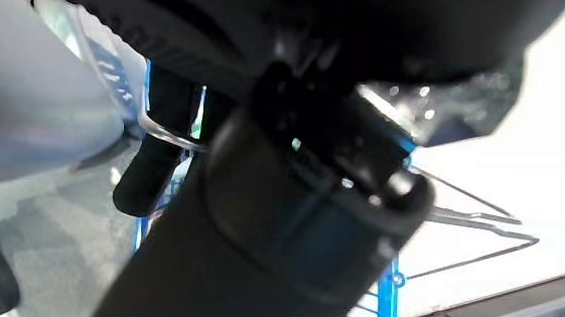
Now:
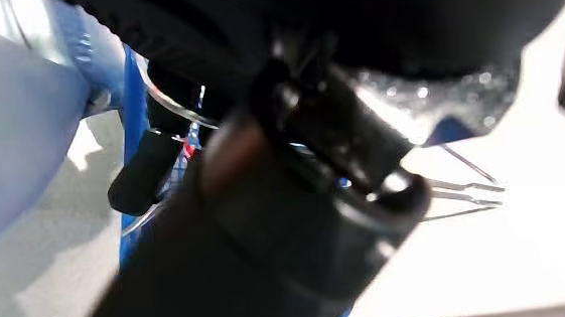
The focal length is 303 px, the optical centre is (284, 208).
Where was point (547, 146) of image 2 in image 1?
out of view
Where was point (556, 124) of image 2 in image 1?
out of view
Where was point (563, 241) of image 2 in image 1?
out of view
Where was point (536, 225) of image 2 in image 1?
out of view
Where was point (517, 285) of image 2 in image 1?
out of view
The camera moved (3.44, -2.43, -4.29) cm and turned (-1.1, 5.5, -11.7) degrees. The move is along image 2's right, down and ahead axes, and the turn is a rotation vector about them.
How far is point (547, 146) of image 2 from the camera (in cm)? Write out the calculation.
Same point in image 1: out of view, so can't triangulate
Depth by eye ≈ 73.5 cm
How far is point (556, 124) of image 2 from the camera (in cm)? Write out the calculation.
Same point in image 1: out of view, so can't triangulate
Depth by eye ≈ 72.6 cm
